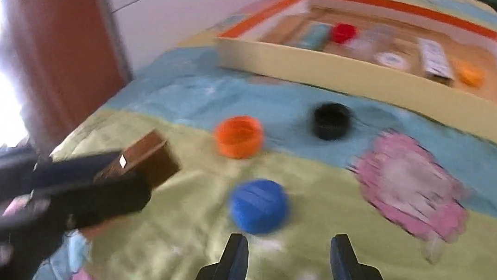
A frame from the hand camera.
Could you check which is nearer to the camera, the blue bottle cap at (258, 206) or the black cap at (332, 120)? The blue bottle cap is closer to the camera.
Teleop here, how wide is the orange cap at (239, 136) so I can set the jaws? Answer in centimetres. Roughly 3.3 cm.
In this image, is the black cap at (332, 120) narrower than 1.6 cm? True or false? false
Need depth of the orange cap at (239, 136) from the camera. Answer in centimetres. About 19.4 cm from the camera.
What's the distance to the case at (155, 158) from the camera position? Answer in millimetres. Estimated at 117 mm.
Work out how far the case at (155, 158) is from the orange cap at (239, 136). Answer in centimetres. Approximately 8.3 cm.
